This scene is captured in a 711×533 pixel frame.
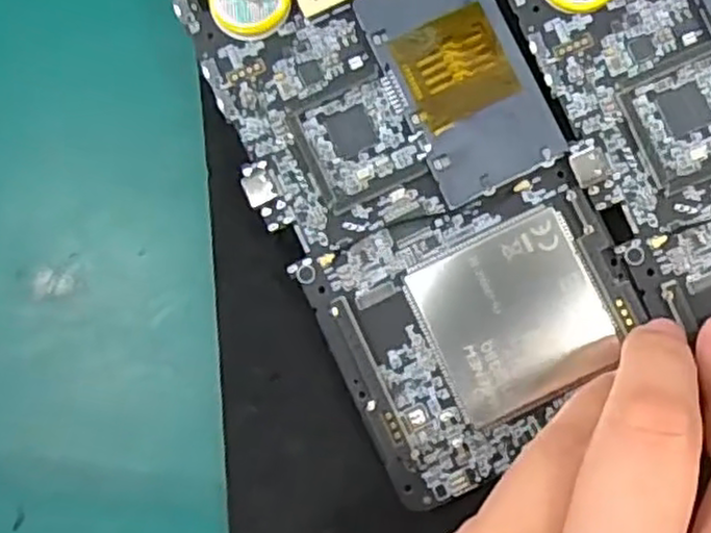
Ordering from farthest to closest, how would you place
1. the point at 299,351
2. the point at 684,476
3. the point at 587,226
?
the point at 299,351 → the point at 587,226 → the point at 684,476

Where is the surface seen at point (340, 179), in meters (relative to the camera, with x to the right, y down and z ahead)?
(-0.003, -0.022, 0.187)

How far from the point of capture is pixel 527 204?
0.595 feet

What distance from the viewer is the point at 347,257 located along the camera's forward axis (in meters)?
0.186

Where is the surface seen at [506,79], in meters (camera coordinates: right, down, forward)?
(0.037, -0.046, 0.182)

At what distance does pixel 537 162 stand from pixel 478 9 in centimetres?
4.0

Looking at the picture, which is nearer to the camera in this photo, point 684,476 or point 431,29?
point 684,476

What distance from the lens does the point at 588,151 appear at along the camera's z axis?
176 millimetres

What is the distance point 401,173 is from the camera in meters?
0.186

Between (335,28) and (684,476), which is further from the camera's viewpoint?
(335,28)

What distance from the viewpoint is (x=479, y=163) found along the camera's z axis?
17.9cm

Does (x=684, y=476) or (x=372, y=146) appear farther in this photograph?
(x=372, y=146)

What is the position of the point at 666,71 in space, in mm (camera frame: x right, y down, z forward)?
(74, -47, 172)

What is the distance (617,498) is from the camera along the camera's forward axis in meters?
0.125

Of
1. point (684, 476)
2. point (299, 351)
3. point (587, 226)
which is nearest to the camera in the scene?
point (684, 476)

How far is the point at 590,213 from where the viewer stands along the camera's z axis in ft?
0.580

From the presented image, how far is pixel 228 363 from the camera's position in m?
0.204

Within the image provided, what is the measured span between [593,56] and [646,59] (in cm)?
1.3

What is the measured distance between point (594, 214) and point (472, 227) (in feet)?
0.098

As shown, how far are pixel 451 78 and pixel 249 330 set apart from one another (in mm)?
82

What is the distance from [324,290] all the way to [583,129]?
0.074 m

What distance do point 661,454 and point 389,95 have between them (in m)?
0.105

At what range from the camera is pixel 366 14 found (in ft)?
0.603
